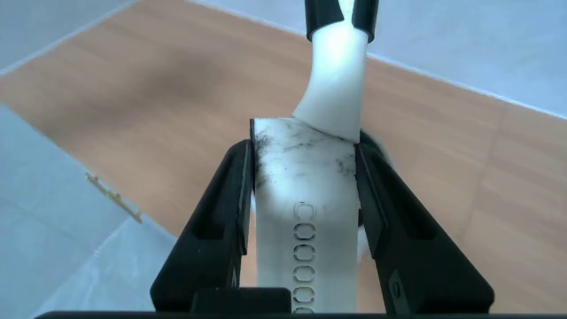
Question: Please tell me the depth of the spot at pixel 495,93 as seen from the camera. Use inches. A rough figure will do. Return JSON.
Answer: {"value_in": 23}

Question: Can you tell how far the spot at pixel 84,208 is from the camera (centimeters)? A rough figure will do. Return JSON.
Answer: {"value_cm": 113}

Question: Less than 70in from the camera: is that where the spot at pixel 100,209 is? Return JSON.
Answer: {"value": true}

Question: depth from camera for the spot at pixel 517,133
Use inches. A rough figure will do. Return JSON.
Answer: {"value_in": 22}

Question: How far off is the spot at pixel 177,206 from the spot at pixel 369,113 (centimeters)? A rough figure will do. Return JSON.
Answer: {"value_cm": 43}

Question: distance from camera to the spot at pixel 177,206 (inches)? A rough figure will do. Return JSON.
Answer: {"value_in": 20}

